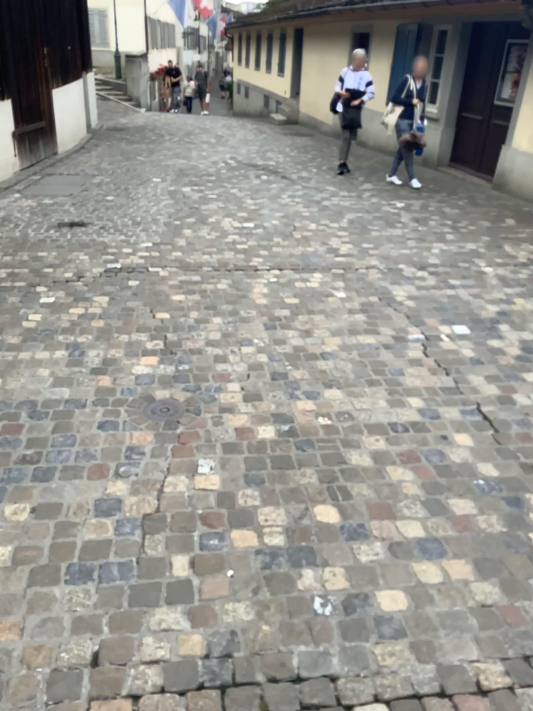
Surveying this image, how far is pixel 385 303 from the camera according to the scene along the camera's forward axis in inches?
158

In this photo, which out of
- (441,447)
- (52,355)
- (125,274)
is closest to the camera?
(441,447)

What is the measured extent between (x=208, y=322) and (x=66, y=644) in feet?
7.34

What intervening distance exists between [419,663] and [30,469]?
1533mm

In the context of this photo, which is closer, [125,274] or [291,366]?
[291,366]

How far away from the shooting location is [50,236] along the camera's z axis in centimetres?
497

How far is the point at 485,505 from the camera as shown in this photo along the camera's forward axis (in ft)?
7.30

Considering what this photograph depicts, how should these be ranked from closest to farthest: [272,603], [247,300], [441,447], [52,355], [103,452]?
[272,603] → [103,452] → [441,447] → [52,355] → [247,300]

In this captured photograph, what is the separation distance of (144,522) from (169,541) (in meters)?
0.13

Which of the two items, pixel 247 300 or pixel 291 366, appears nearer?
pixel 291 366

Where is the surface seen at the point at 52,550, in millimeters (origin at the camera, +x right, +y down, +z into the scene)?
(-691, 657, 1885)

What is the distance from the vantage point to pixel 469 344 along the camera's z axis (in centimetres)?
348

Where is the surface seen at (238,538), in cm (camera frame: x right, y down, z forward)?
(-9, 65, 199)

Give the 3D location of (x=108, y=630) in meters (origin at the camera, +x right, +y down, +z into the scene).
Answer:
(-0.44, 0.79, 1.62)

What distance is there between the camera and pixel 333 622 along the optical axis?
5.61ft

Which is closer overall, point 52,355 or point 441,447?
point 441,447

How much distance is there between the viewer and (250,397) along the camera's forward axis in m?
2.81

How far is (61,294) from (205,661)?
285 cm

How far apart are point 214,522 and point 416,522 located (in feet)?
2.43

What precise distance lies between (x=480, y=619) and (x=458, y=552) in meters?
0.27

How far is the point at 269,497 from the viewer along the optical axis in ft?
7.19

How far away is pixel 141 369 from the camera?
9.83 ft

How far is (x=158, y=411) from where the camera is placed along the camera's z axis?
2.66 metres
